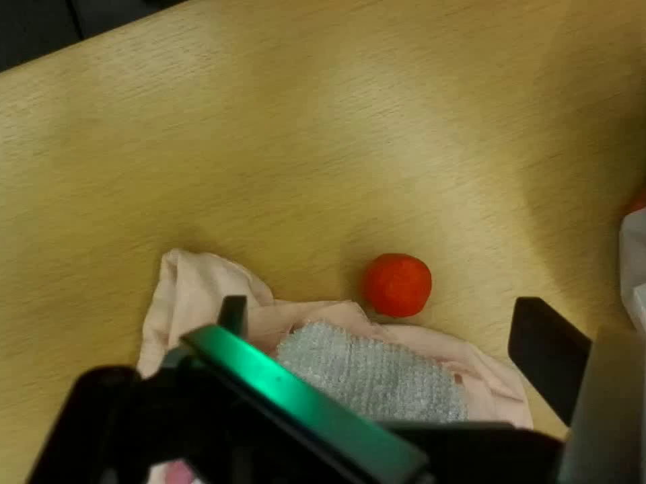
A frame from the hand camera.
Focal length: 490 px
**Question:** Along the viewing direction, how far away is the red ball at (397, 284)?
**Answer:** Approximately 337 mm.

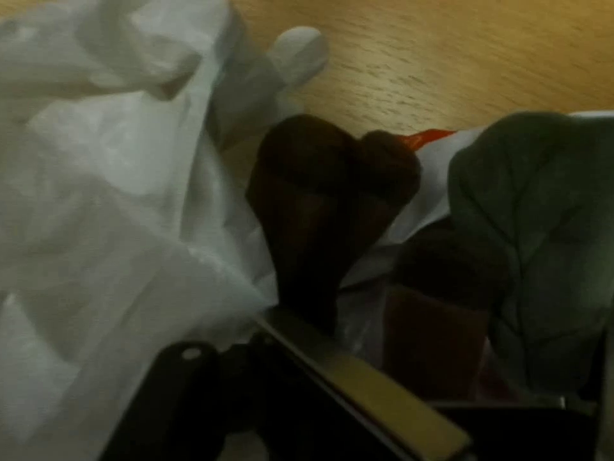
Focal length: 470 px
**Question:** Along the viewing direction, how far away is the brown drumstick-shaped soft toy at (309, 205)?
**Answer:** Approximately 132 mm.

